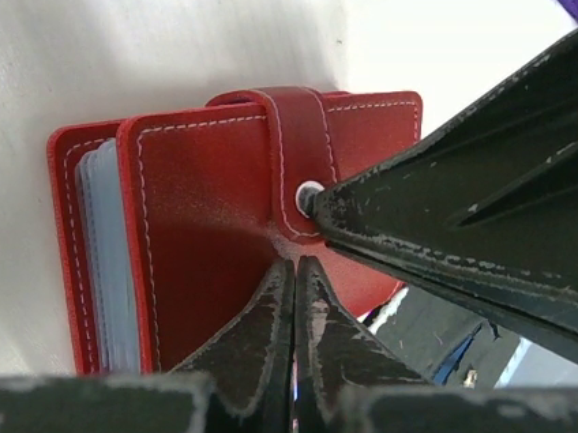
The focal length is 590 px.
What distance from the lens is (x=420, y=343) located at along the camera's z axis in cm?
25.9

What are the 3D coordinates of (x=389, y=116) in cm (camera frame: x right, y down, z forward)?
(3.0, -3.0, 17.6)

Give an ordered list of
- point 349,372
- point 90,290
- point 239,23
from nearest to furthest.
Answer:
point 349,372 < point 90,290 < point 239,23

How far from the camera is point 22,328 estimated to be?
129 millimetres

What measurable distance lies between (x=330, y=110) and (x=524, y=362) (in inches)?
10.64

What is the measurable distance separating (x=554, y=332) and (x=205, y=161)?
7.6 cm

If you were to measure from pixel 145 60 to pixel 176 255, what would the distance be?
50mm

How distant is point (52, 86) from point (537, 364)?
34.8cm

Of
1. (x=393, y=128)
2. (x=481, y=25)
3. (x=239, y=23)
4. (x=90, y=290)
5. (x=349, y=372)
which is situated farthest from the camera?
(x=481, y=25)

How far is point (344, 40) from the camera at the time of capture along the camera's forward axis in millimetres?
192

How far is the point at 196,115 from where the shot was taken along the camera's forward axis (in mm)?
121

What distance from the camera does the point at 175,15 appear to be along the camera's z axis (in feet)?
0.47

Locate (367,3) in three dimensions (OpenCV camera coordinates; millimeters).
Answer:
(27, -73, 197)

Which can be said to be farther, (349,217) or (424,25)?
(424,25)

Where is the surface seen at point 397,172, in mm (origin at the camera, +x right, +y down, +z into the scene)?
(25, -10, 135)

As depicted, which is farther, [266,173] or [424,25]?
[424,25]

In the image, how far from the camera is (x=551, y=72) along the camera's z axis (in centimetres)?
11.8

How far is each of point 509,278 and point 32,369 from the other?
0.10m

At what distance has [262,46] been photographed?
166 mm

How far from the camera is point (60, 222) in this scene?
4.95 inches

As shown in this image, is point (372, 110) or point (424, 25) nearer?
point (372, 110)

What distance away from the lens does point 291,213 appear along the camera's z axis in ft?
0.47

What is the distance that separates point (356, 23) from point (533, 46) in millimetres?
154
